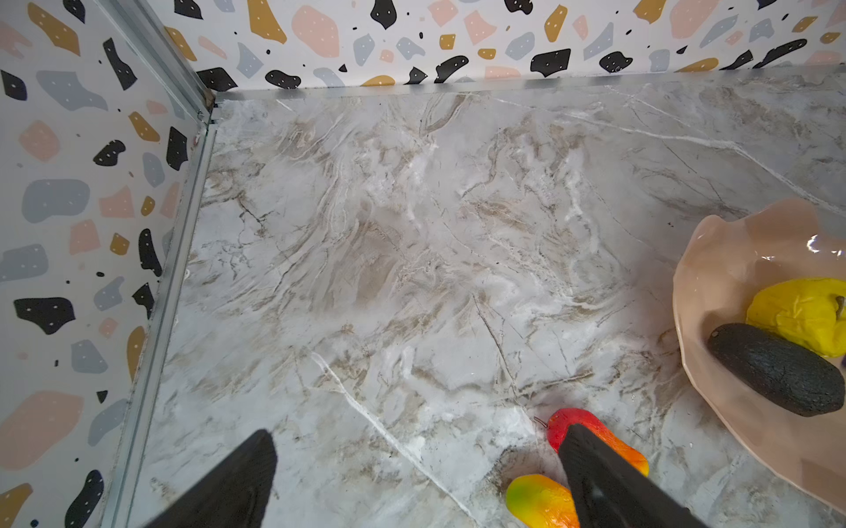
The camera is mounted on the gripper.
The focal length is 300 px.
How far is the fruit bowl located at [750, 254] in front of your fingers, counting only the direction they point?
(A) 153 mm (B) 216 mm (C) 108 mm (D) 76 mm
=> (B)
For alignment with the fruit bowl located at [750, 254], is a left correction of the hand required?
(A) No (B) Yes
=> (A)
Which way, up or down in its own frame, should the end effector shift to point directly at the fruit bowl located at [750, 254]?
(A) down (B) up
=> (A)
